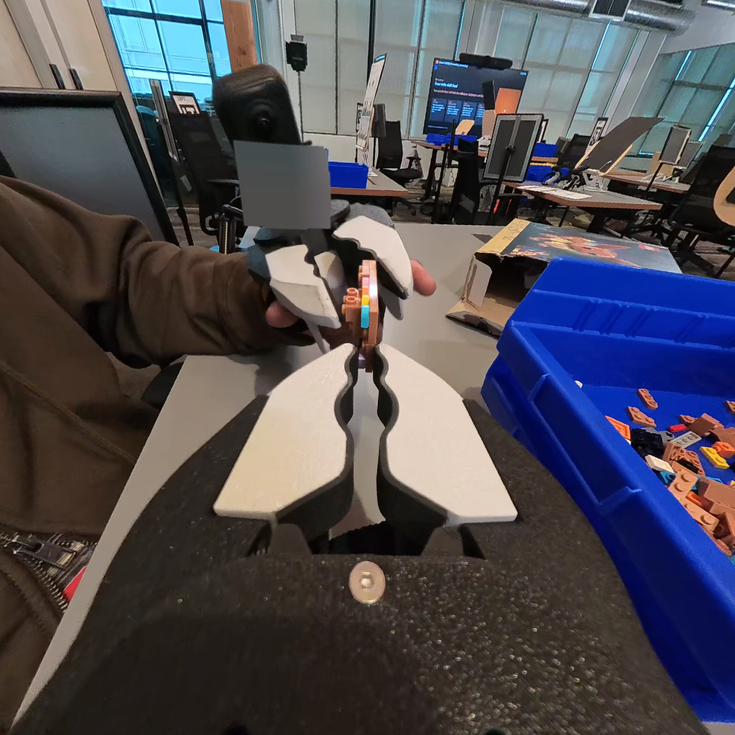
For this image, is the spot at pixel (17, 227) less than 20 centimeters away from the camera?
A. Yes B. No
B. No
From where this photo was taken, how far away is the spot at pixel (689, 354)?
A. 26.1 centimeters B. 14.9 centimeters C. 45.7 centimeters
A. 26.1 centimeters
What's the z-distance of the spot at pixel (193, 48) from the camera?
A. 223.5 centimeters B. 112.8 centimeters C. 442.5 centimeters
C. 442.5 centimeters
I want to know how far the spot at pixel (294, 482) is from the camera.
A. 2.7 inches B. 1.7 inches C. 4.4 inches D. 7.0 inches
A. 2.7 inches
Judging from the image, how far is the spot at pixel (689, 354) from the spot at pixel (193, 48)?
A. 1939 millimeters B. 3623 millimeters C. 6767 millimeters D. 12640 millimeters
C. 6767 millimeters
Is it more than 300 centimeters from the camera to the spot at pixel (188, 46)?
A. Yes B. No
A. Yes
